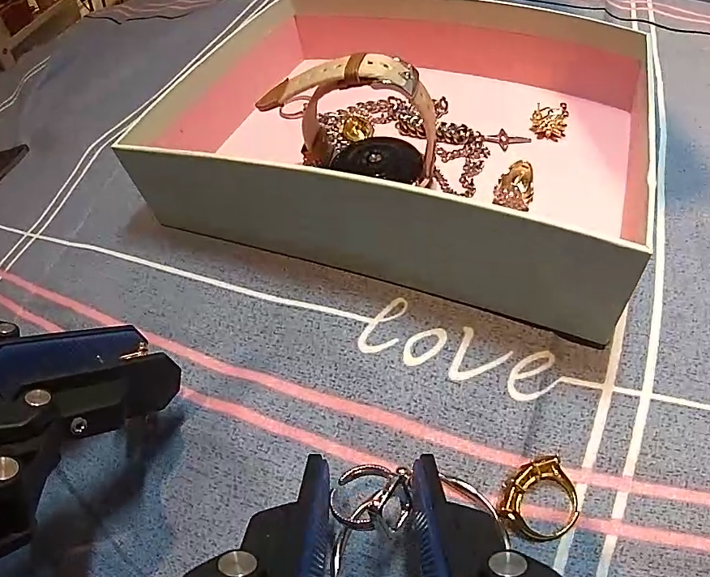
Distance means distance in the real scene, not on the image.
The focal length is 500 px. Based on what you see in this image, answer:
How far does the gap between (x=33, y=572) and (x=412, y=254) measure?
17.6 centimetres

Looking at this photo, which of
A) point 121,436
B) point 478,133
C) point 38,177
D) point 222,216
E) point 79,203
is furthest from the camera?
point 38,177

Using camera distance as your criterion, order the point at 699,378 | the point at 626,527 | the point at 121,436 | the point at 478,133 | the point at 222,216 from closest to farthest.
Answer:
the point at 626,527 < the point at 699,378 < the point at 121,436 < the point at 222,216 < the point at 478,133

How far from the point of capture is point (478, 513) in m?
0.089

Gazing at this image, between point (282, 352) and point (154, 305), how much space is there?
6.5 cm

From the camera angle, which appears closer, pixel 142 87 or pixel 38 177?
pixel 38 177

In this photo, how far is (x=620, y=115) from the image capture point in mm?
221

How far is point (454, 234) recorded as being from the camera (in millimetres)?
145

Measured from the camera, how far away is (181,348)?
17.9 cm

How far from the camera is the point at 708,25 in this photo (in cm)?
26.1

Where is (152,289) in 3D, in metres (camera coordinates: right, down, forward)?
(-0.086, -0.001, 0.200)

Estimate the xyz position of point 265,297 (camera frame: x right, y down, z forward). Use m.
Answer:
(-0.033, 0.003, 0.184)

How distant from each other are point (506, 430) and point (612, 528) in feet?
0.150

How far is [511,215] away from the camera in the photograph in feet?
0.420

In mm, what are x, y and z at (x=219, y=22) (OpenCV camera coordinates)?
(-118, -236, 382)

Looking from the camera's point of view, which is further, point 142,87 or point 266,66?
point 142,87

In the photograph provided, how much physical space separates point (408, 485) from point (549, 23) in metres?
0.218

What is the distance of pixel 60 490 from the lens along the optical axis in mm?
148

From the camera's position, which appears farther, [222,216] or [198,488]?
[222,216]

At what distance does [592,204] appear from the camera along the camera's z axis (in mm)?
190

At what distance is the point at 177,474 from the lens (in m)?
0.149

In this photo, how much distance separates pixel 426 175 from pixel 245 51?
0.127 m

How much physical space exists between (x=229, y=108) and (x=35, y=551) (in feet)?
0.735
